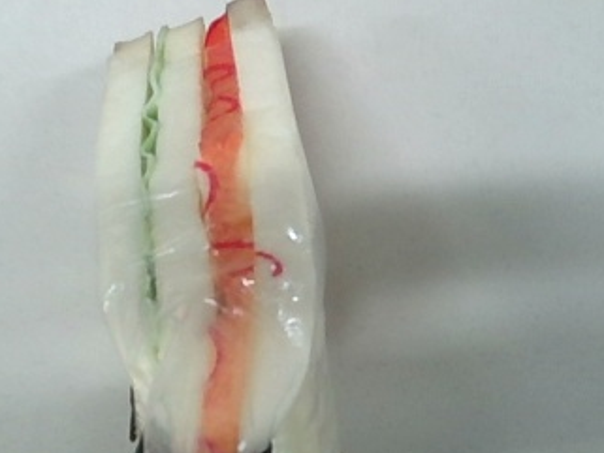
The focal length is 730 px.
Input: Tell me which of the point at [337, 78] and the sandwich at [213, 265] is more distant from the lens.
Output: the point at [337, 78]
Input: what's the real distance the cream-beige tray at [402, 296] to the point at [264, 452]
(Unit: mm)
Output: not found
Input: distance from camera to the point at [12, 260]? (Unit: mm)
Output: roughly 249 mm
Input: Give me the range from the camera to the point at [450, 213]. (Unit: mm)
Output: roughly 250 mm
